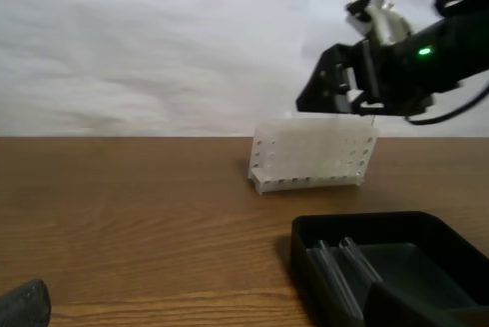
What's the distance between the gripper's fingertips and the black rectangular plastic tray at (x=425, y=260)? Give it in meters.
0.378m
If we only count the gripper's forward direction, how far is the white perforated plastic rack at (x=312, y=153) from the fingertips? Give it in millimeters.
371mm
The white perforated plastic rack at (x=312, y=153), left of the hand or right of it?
right
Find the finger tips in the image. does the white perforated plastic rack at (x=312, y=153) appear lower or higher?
higher
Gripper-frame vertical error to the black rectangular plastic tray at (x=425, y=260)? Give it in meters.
down: 0.172m
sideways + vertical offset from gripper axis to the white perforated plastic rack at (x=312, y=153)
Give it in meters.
right: 0.145m, then down: 0.097m
